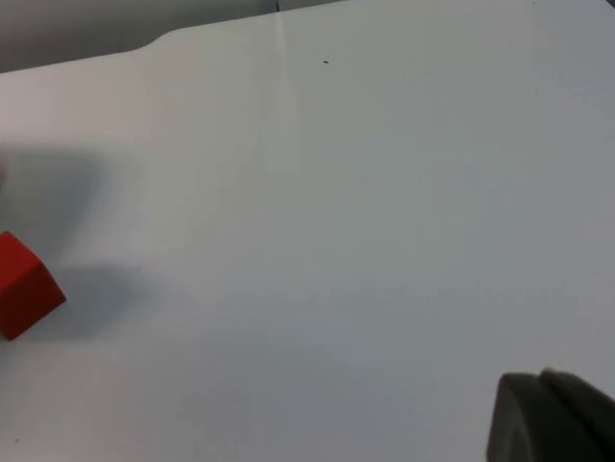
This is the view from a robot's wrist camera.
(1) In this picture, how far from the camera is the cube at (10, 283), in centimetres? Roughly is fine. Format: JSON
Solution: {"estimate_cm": 44}
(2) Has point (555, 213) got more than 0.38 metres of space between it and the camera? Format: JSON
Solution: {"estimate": true}
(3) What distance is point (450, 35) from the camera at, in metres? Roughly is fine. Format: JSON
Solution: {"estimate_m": 0.69}
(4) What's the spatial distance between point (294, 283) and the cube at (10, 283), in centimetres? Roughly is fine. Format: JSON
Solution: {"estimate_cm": 20}
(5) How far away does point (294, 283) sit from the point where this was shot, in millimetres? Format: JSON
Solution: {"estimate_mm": 484}
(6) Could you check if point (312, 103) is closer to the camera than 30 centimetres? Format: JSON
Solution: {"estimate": false}
